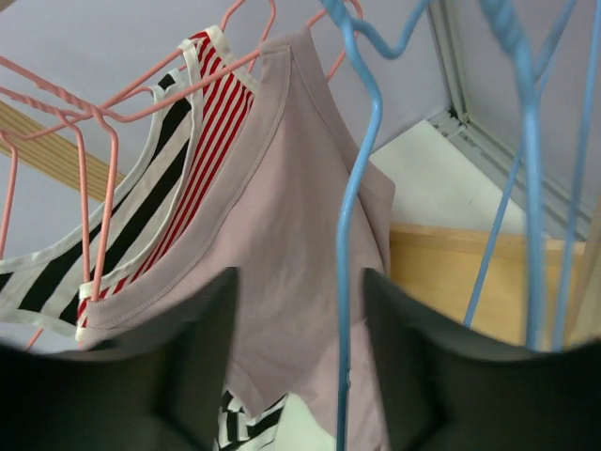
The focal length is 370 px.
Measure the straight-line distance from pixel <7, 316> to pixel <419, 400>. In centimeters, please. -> 38.3 centimeters
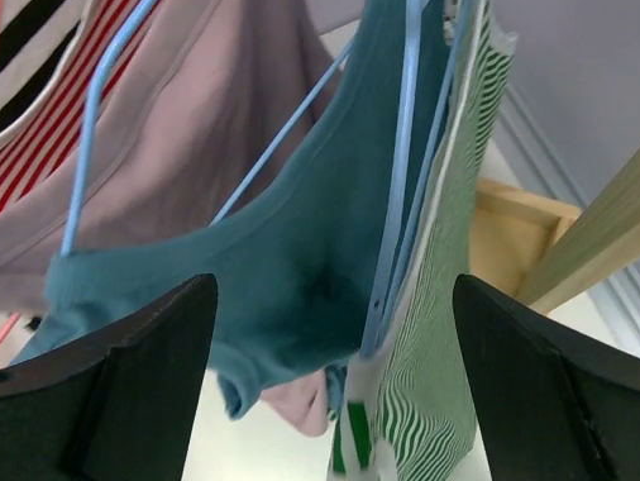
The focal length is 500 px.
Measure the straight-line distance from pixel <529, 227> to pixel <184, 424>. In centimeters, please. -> 53.4 centimeters
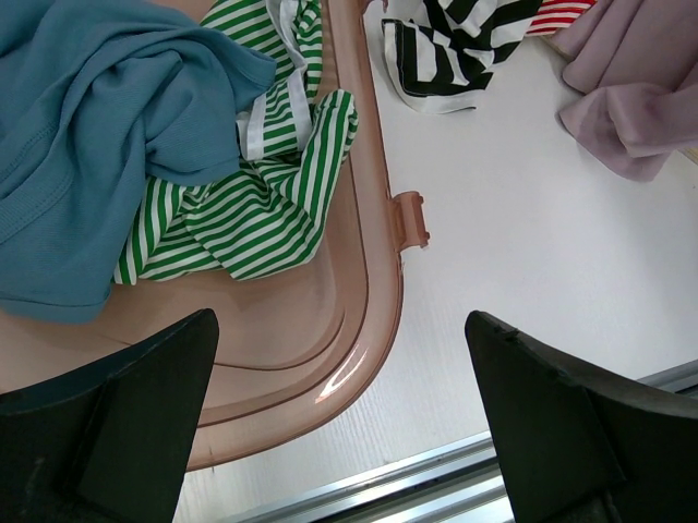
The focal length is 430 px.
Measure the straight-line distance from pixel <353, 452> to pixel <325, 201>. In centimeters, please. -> 21.0 centimeters
